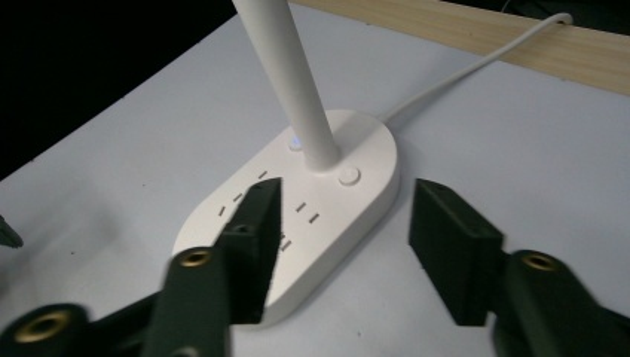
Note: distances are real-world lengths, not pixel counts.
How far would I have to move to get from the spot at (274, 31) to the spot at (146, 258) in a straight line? Around 8.4 inches, point to point.
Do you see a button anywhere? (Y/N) Y.
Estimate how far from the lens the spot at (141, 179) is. 12.6 inches or so.
